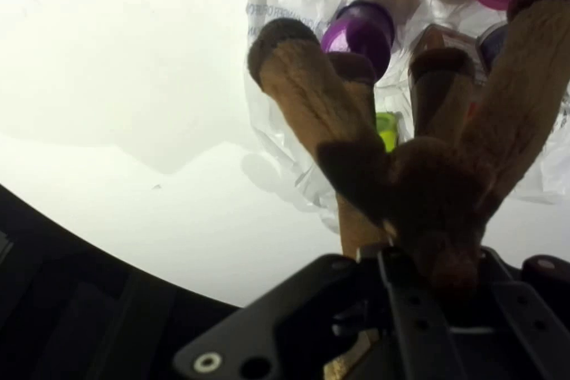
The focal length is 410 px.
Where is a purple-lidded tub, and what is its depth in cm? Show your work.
Location: (361, 29)
Endpoints: (334, 19), (391, 48)
Size in pixels = √((391 − 334)² + (48 − 19)²) = 64 px
Actual size ≈ 3.9 cm
Depth = focal length × actual size / size in pixels = 410 × 3.9 / 64 = 25.0 cm
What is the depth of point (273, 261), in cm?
57.2
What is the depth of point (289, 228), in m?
0.509
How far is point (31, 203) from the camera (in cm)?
49.4
